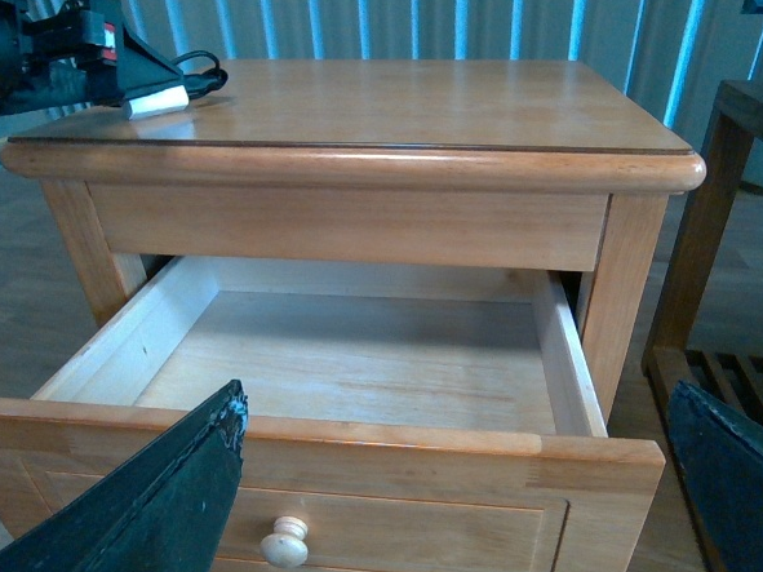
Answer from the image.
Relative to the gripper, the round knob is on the left.
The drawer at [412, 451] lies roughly 6.0 inches from the fingertips.
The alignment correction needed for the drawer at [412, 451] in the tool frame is 0.2 inches to the left and 4.8 inches down.
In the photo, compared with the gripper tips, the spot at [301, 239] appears higher.
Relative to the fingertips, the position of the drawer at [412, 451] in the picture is lower.
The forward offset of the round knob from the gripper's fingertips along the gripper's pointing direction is 3.2 inches.
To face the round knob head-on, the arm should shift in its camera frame down.
